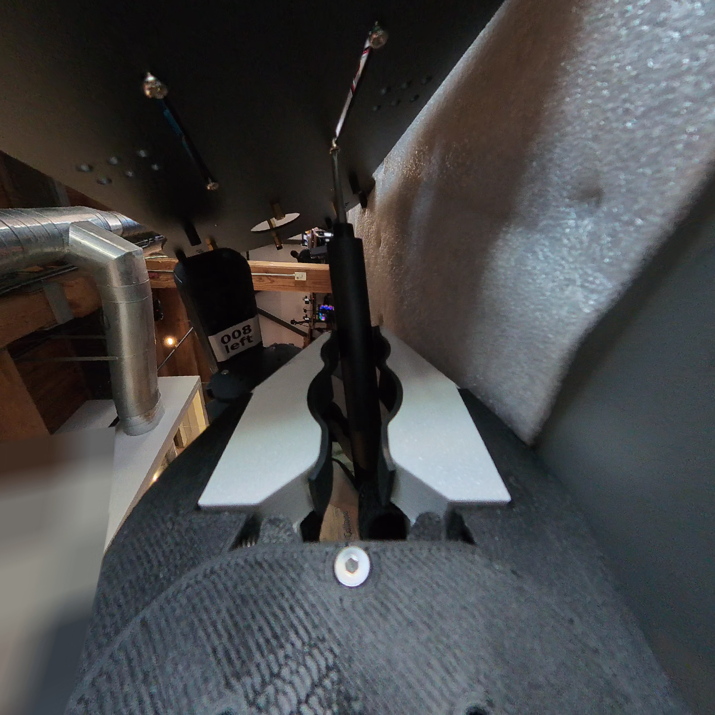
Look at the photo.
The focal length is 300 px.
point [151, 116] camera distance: 77 mm
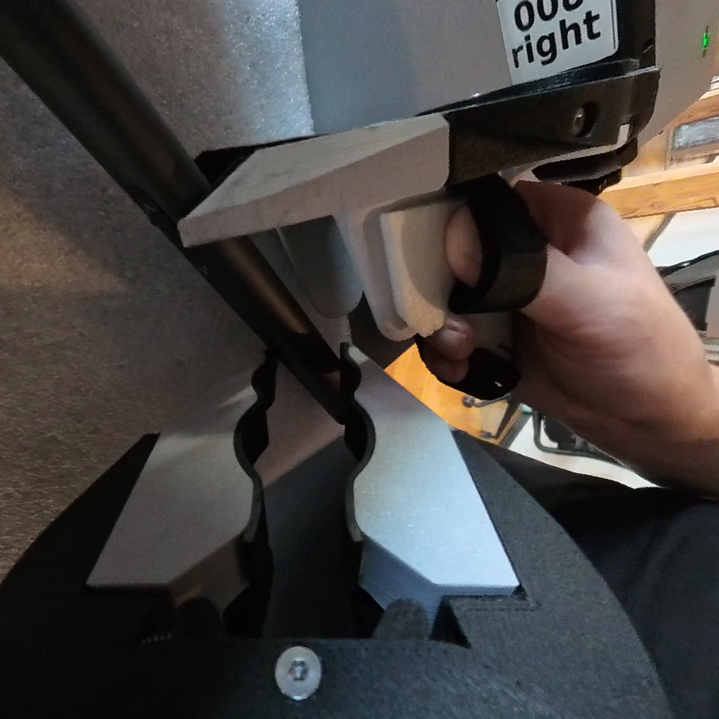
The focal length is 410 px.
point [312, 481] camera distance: 179 mm
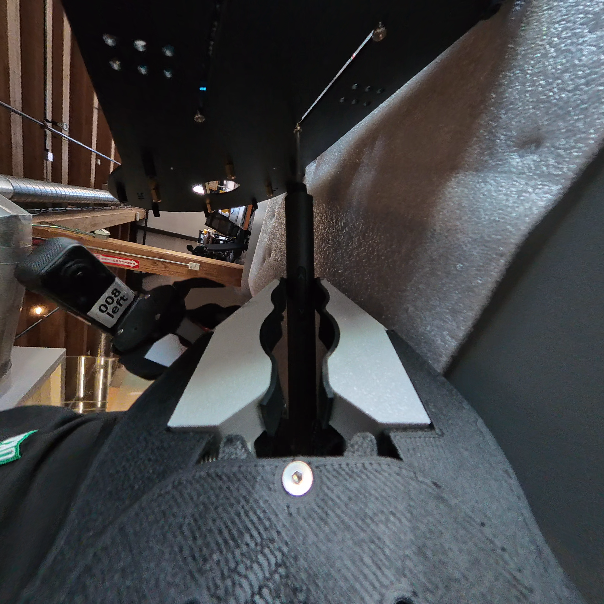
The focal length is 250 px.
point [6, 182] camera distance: 2388 mm
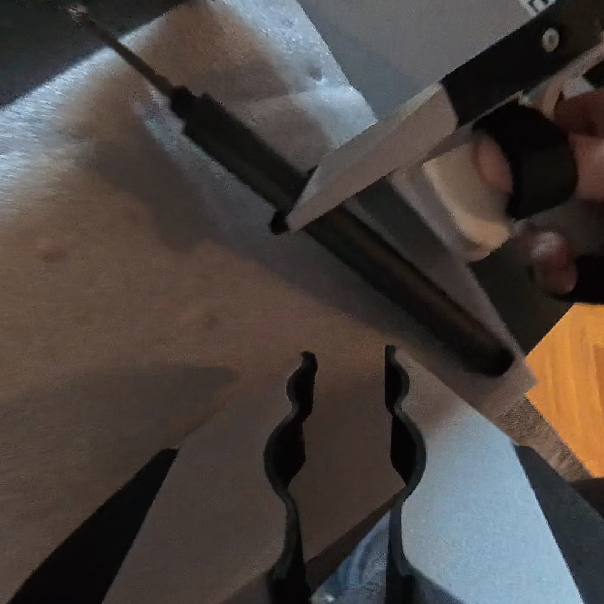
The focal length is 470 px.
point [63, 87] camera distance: 204 mm
